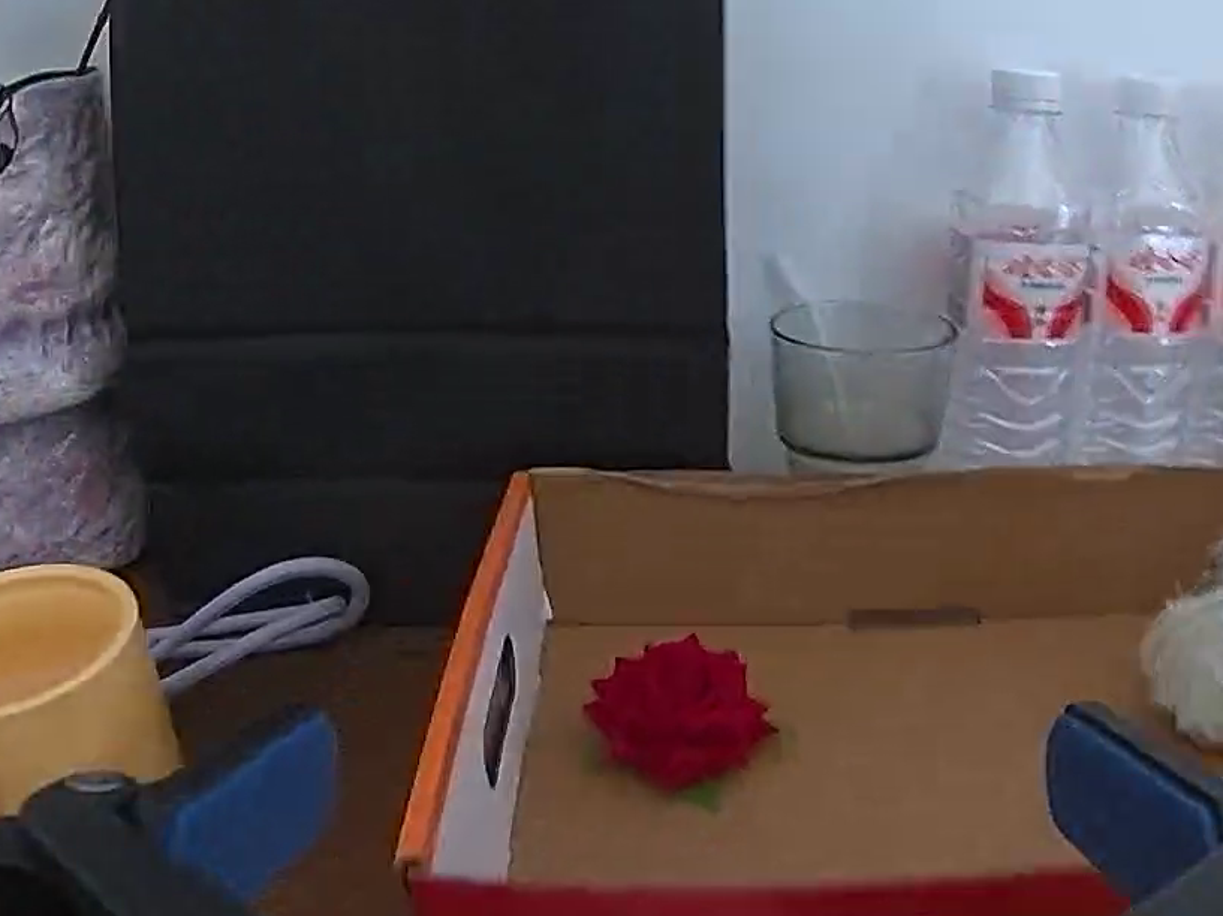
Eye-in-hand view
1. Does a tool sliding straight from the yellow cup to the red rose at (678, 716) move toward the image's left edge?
no
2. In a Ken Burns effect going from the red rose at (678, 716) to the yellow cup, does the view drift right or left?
left
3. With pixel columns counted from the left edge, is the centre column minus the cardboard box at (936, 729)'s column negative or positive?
negative
